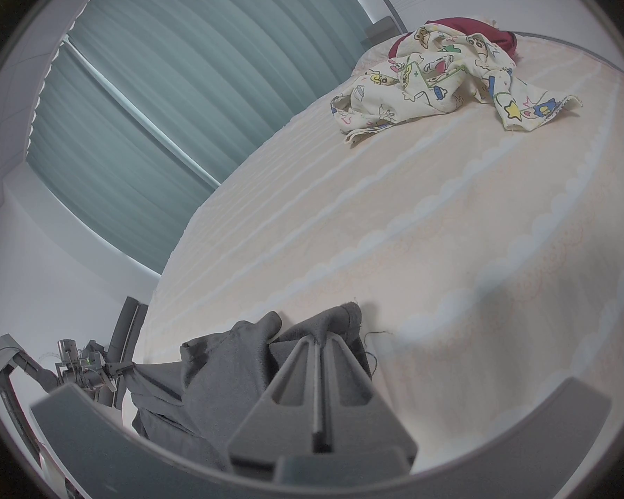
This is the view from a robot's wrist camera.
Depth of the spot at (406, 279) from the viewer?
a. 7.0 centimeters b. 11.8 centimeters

b.

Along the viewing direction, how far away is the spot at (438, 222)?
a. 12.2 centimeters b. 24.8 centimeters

a.

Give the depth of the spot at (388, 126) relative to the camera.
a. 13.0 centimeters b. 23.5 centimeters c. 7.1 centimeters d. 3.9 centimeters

b.

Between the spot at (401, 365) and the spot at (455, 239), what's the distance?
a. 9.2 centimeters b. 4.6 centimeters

a.

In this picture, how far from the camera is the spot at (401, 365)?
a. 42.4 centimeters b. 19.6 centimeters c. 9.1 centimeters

c.

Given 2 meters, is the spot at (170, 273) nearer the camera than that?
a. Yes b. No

a.

